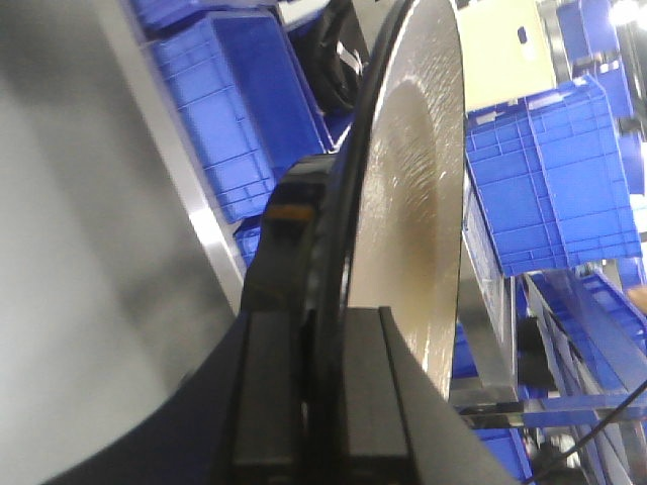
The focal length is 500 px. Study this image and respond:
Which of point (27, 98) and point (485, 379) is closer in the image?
point (485, 379)

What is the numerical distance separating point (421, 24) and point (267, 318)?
11.6 centimetres

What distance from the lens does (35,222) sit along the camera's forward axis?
1.114m

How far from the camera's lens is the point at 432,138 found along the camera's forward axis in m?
0.222

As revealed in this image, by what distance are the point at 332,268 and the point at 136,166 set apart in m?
1.464

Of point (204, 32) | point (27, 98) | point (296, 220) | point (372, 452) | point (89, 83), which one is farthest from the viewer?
point (89, 83)

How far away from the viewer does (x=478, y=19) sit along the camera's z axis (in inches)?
43.20

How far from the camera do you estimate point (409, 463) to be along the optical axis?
2.72 inches

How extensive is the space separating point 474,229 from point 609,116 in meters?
0.371

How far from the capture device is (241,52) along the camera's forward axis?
1067 millimetres

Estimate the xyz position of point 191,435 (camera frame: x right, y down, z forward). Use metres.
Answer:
(-0.017, 0.030, 0.071)

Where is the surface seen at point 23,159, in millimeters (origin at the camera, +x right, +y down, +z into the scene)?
(-644, -141, 1129)

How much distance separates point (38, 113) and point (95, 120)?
0.572 ft

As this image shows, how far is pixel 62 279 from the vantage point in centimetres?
113.7

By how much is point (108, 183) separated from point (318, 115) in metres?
0.616

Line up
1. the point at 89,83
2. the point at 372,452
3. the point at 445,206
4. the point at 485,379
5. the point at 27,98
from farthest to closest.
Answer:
the point at 89,83
the point at 27,98
the point at 485,379
the point at 445,206
the point at 372,452

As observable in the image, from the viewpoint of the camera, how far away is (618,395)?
0.947 m

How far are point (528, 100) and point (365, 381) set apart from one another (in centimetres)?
123.0

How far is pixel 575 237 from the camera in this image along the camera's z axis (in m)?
1.237

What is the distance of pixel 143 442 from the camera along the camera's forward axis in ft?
0.227

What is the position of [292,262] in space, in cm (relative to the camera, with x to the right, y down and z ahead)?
(-0.5, 1.1, 13.8)

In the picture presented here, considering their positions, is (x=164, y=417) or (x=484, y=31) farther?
(x=484, y=31)
